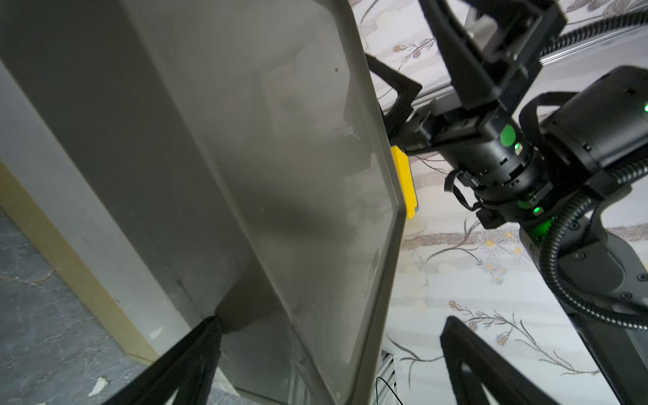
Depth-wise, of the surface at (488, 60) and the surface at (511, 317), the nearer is the surface at (488, 60).
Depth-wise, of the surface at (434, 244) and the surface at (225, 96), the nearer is the surface at (225, 96).
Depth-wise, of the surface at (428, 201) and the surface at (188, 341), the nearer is the surface at (188, 341).
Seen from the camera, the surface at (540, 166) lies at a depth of 17 cm.
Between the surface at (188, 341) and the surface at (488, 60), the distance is 18 cm.
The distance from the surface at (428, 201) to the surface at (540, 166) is 57 cm.
